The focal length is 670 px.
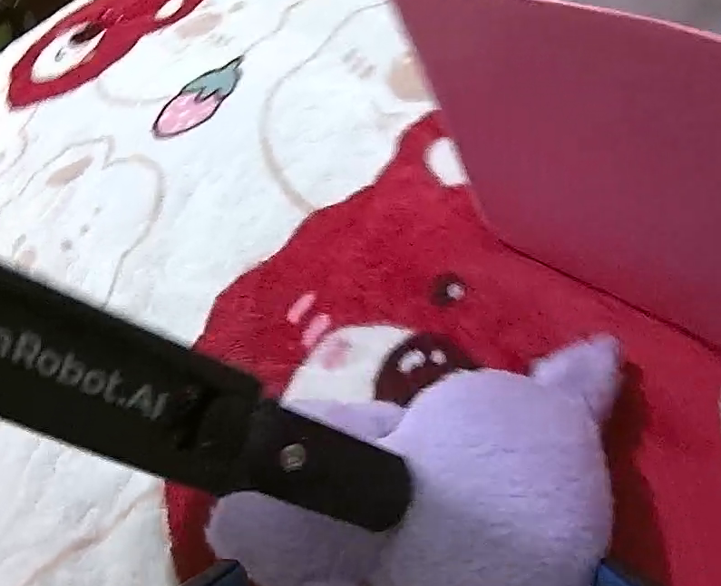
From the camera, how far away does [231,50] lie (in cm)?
46.0

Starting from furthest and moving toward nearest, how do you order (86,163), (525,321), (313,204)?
(86,163)
(313,204)
(525,321)

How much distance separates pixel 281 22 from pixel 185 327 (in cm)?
28.1

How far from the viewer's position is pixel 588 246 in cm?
20.7

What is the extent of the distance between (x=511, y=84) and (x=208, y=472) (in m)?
0.127

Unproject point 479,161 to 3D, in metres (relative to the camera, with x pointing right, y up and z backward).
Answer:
(0.038, 0.044, -0.217)

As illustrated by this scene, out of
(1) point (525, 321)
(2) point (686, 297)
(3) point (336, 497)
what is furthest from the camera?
(1) point (525, 321)

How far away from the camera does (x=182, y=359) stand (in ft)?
0.356

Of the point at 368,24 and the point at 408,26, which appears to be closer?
the point at 408,26

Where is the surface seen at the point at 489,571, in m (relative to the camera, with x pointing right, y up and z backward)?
(0.027, -0.058, -0.133)

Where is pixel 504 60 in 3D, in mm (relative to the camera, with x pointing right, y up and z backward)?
(36, 62, -168)

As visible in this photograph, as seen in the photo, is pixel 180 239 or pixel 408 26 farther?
pixel 180 239

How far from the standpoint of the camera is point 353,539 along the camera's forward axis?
5.73 inches

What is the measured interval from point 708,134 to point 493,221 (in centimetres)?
10.9

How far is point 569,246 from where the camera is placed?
215 millimetres

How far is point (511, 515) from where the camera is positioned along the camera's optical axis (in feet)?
0.448

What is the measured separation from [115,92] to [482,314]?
386 millimetres

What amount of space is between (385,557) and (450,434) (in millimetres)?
32

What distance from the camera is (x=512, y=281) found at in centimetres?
22.9

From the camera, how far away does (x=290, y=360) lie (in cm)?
24.0

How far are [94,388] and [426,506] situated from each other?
77mm

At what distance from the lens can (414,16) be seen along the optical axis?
0.593 ft
